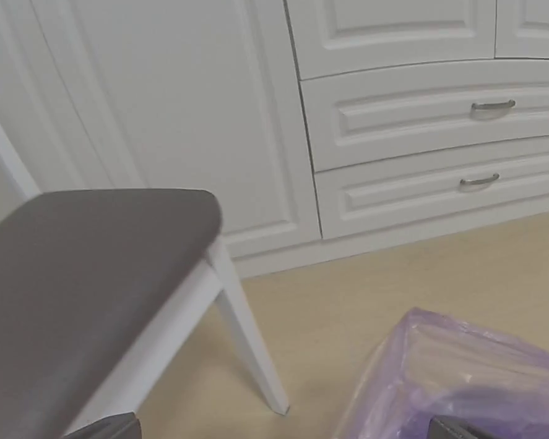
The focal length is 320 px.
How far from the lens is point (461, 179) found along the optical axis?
68.7 cm

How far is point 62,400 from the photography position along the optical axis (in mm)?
139

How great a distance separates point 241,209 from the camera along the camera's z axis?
0.686 m

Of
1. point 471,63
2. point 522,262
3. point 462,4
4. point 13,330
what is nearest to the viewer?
point 13,330

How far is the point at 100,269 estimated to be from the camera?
8.58 inches

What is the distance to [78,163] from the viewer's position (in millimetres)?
583

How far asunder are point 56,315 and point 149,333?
71 millimetres

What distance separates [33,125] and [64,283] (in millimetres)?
495

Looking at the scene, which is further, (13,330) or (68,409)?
(13,330)

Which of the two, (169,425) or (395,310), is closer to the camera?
(169,425)

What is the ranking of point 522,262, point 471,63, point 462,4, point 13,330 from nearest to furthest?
point 13,330, point 462,4, point 471,63, point 522,262

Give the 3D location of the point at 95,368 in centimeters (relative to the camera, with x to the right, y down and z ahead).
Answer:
(-10.6, 8.4, 15.9)

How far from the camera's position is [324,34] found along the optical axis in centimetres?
50.6

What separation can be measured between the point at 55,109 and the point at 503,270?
1.014 meters

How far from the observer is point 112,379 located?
0.187m

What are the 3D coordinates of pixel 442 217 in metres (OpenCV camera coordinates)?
(0.425, -0.012, 0.756)

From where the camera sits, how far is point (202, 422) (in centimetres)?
51.5

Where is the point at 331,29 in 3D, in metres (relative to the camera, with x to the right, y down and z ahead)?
(0.094, -0.323, 0.502)

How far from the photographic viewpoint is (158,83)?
1.723 feet

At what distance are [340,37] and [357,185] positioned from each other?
29.9cm

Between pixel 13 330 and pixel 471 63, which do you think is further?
pixel 471 63

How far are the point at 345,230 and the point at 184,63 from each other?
0.489 m

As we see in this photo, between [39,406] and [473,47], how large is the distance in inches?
30.49
